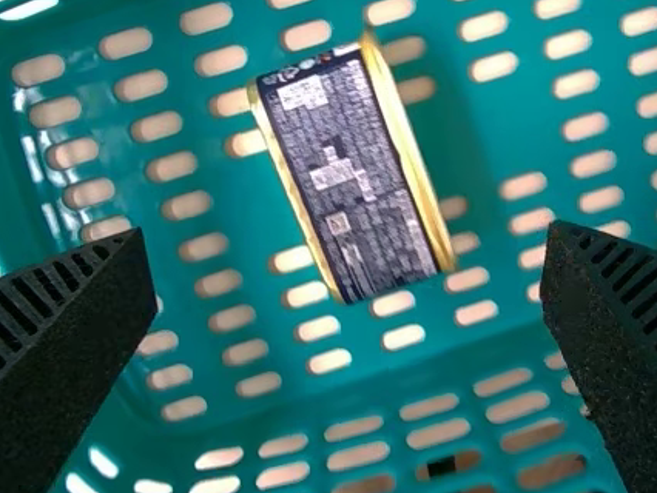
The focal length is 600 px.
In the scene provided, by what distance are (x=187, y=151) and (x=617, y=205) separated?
0.197 meters

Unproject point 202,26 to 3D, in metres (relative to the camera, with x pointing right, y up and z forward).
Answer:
(-0.051, 0.090, 0.250)

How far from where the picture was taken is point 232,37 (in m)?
0.251

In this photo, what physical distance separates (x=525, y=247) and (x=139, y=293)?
19.7 centimetres

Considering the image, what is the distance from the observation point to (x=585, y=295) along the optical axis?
103mm

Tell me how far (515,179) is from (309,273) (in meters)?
0.103

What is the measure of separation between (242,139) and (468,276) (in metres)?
0.119

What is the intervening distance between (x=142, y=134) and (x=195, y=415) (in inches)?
5.17

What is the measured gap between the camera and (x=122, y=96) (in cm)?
25.7

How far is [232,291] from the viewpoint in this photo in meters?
0.277

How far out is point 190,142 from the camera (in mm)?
261

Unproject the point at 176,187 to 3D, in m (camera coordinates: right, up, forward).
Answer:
(-0.065, 0.026, 0.266)

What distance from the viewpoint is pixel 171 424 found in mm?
293

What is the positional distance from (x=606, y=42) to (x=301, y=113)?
14.6 centimetres

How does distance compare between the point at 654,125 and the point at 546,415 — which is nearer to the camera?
the point at 546,415

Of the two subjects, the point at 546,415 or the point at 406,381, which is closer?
the point at 546,415

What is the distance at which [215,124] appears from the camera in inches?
10.20

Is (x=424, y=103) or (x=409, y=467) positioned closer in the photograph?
(x=409, y=467)

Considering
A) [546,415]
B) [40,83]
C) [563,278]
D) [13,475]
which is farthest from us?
[40,83]

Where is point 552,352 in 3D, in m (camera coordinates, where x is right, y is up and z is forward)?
(0.099, -0.047, 0.259)

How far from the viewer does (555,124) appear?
261mm

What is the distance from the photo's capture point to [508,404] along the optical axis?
9.60 inches

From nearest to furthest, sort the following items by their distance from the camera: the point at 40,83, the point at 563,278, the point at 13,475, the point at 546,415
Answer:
1. the point at 13,475
2. the point at 563,278
3. the point at 546,415
4. the point at 40,83
